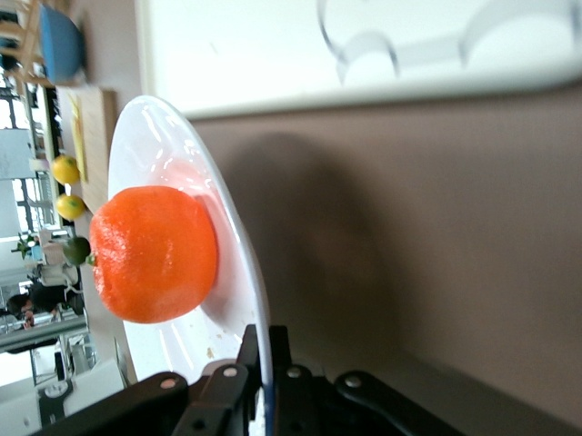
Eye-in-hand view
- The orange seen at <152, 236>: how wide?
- 6.1 cm
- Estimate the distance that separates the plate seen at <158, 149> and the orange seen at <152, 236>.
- 6.5 cm
